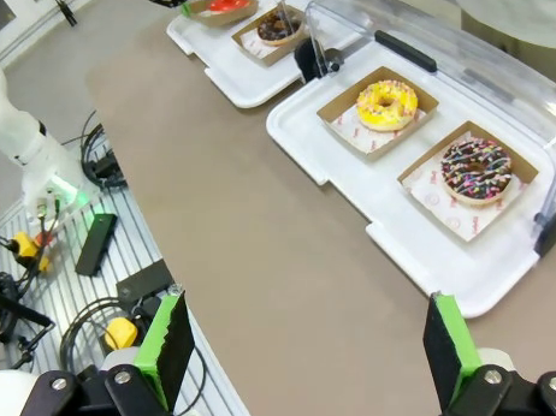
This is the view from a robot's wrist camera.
[request] How wide does the yellow donut seen at <388, 105> measure, in mm?
[reply] 91 millimetres
[request] What is the direct line distance between the cardboard box seen at <368, 143> and the yellow donut seen at <388, 105>, in mm?
[reply] 72 millimetres
[request] Which is further off, the white tray seen at <478, 271> or the yellow donut seen at <388, 105>?
[reply] The yellow donut
[request] Based on this photo, what's the distance between the chocolate donut seen at <475, 165> and the white tray seen at <478, 271>, in mm?
[reply] 136 millimetres
